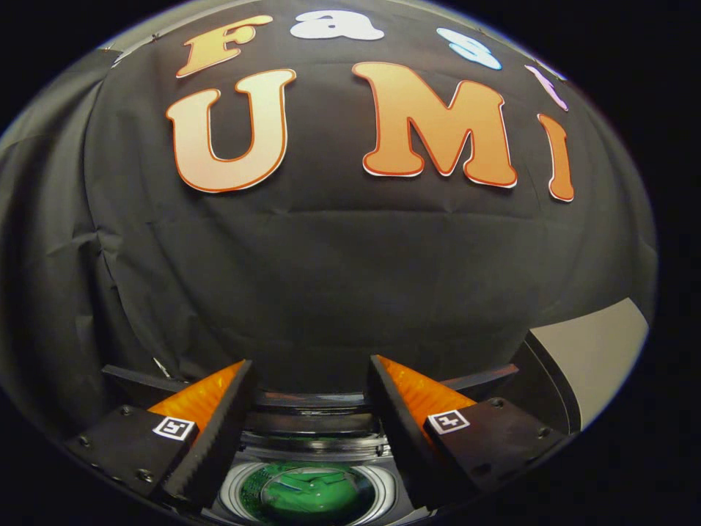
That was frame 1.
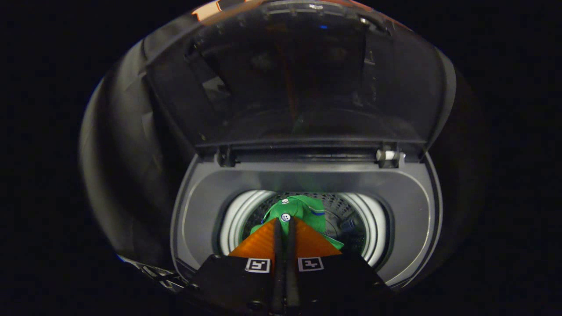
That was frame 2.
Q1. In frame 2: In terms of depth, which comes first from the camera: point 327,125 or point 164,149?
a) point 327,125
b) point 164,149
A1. a

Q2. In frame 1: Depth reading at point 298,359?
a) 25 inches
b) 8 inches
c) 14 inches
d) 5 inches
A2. a

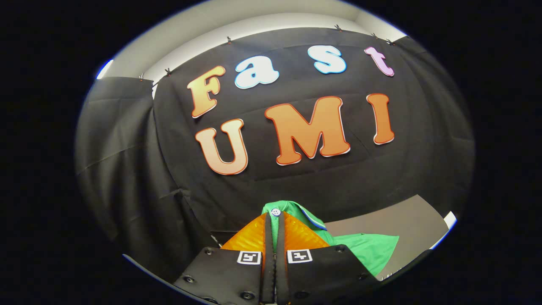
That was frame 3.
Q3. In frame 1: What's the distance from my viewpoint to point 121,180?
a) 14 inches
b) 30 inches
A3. a

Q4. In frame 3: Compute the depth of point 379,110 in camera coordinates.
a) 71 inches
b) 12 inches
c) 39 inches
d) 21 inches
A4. d

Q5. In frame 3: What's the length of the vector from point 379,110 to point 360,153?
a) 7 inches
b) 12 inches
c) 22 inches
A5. b

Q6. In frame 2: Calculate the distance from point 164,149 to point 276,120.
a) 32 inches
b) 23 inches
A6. b

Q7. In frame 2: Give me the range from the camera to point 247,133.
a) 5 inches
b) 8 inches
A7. b

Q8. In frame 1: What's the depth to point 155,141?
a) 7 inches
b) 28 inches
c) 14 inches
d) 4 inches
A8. c

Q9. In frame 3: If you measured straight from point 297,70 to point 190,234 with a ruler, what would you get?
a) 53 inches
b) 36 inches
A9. a

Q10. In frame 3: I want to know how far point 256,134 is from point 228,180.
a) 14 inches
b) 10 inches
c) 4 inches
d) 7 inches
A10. a

